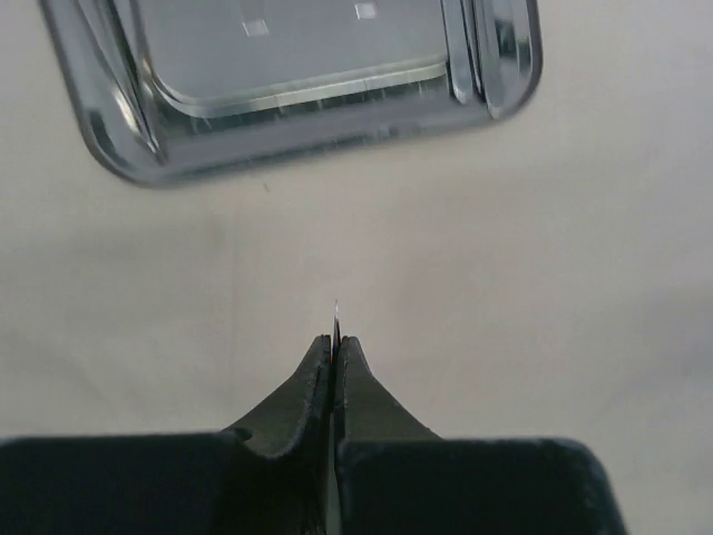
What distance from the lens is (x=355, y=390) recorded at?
0.10m

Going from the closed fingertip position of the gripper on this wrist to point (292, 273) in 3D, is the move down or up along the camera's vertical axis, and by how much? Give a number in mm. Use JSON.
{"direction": "up", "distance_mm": 23}

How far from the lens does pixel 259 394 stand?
0.25 meters

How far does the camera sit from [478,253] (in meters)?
0.26

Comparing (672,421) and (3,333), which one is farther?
(672,421)

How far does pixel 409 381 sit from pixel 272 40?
0.20m

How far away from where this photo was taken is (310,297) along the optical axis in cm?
24.6

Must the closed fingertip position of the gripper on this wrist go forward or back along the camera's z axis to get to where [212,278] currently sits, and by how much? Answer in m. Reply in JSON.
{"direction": "forward", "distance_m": 0.087}

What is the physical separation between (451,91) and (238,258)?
0.15 meters

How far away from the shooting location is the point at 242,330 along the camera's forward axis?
0.24 metres

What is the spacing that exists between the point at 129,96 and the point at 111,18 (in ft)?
0.12

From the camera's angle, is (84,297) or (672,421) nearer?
(84,297)

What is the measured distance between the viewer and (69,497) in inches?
1.21

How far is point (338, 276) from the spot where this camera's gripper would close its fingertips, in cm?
10.1

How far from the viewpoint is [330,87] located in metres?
0.23

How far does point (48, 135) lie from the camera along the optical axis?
21.0 cm

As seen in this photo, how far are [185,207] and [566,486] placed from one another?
0.751 ft

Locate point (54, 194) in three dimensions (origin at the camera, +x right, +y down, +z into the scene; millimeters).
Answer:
(-155, -38, 215)

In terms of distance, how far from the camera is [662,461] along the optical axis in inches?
12.20

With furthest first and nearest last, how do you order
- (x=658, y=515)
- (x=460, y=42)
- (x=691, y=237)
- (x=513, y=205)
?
(x=658, y=515)
(x=691, y=237)
(x=513, y=205)
(x=460, y=42)

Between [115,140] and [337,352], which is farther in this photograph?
[115,140]

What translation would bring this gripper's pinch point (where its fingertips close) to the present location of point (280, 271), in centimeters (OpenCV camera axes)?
(-3.8, -2.4, 9.3)

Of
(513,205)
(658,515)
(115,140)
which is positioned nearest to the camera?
(115,140)

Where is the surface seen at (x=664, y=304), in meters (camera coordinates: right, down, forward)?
(0.203, 0.023, 0.290)

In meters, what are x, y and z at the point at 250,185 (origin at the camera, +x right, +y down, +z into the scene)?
(-0.061, -0.046, 0.231)

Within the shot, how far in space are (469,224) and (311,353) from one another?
0.527ft

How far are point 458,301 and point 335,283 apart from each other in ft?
0.25
